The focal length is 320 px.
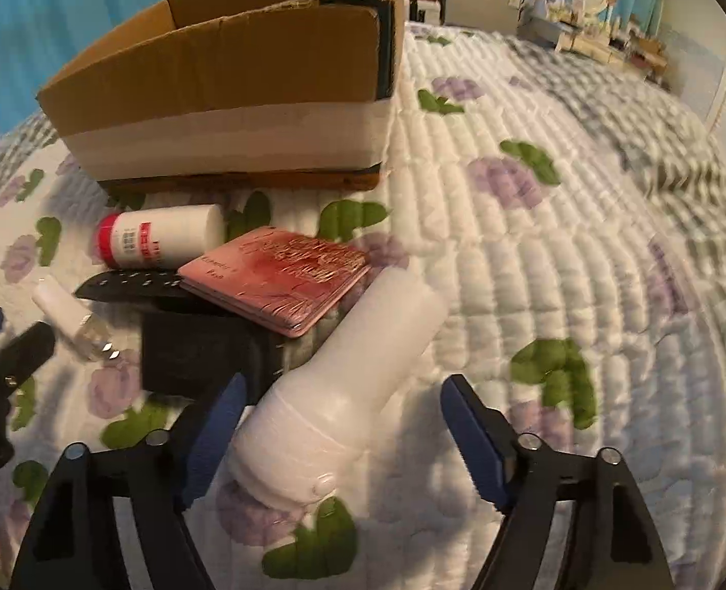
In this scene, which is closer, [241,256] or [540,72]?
[241,256]

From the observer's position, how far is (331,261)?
0.141 meters

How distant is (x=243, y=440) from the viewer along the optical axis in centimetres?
9.4

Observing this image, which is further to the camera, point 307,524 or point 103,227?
point 103,227

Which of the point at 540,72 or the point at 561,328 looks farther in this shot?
the point at 540,72

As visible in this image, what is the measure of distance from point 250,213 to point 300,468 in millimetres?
144

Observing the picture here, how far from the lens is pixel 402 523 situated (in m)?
0.101

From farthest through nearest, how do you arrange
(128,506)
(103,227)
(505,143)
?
(505,143) > (103,227) > (128,506)

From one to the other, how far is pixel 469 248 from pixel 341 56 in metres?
0.102

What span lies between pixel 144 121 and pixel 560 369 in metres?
0.229

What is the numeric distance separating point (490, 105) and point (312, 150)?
0.157 meters

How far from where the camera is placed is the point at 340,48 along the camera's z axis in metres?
0.093

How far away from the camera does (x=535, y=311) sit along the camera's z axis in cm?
12.1

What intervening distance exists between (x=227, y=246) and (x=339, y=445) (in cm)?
10.5

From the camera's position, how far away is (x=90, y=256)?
160 mm

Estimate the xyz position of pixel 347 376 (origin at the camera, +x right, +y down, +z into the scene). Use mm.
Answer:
(-5, 28, 105)

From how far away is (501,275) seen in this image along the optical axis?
0.431 feet

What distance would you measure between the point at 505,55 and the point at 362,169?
0.946 feet

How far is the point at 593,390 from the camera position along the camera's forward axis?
10.2 centimetres

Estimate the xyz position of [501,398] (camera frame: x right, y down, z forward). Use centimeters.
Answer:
(5.6, 4.1, 11.3)

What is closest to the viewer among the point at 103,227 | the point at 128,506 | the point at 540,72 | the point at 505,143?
the point at 128,506

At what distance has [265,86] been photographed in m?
0.108

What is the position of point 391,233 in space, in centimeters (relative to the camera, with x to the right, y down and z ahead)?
(1.4, -3.0, 15.5)
